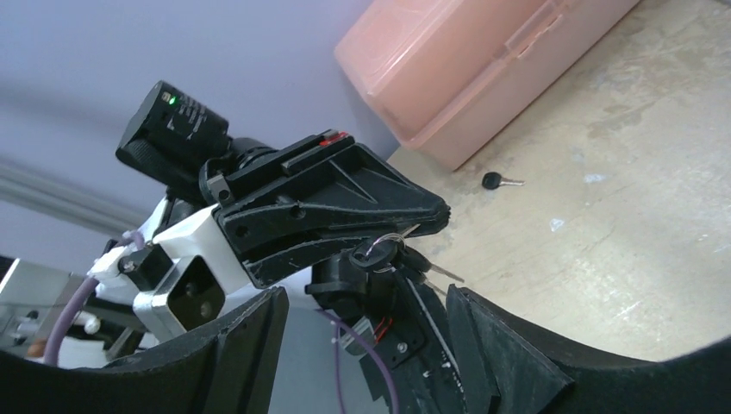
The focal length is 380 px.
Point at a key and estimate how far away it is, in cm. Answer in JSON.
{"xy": [493, 180], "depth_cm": 54.0}
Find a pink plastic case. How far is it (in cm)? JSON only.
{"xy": [450, 62], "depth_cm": 45.9}
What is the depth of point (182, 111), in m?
0.263
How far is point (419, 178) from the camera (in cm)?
65.2
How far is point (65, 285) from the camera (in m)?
0.954
